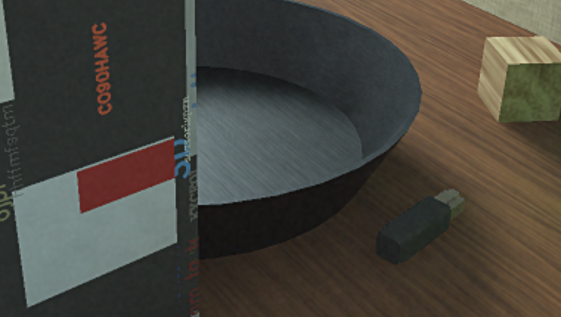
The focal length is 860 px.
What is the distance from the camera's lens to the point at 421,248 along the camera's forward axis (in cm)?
38.9

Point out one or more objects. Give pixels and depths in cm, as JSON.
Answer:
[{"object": "box", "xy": [6, 146], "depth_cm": 24.0}, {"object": "plug", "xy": [418, 226], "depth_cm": 38.3}, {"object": "block", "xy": [523, 78], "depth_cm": 48.5}]

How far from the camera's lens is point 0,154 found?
24.0 centimetres

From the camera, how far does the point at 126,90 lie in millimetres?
257

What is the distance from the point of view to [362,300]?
0.36 m

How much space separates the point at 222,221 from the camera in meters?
0.35

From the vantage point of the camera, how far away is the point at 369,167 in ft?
1.25

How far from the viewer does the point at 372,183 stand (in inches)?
17.26

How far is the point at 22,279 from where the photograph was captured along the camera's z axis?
263 millimetres
